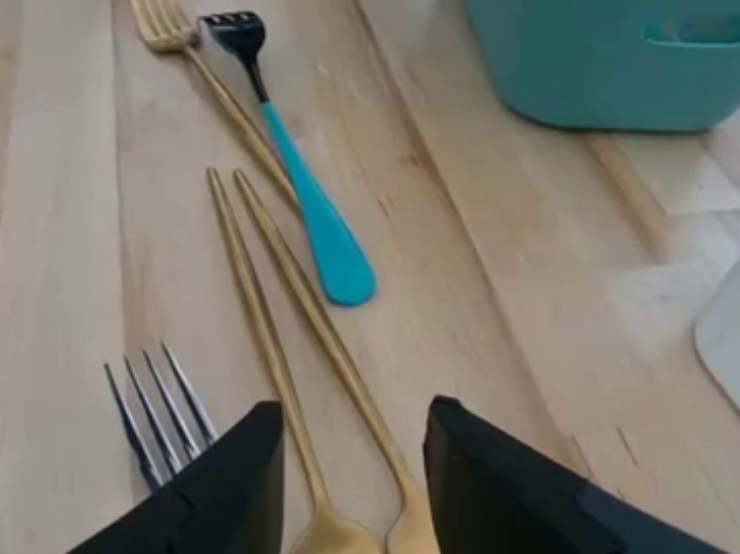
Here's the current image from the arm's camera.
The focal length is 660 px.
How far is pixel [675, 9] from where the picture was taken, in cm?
27.5 cm
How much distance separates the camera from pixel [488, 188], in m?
0.297 m
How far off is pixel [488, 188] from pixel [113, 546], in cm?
25.9 cm
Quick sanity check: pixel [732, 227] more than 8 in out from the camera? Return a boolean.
true
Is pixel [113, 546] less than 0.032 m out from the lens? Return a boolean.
false
